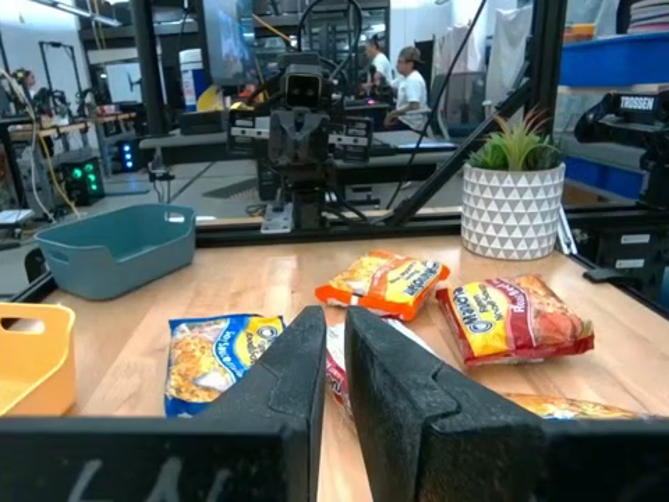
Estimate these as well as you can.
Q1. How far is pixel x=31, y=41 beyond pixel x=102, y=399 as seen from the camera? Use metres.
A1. 4.07

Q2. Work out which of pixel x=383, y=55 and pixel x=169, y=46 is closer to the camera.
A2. pixel x=169, y=46

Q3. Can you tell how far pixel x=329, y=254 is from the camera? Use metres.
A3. 0.70

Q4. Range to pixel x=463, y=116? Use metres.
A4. 4.93

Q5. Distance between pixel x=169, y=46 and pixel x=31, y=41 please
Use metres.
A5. 4.56

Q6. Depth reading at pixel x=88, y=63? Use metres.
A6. 4.72

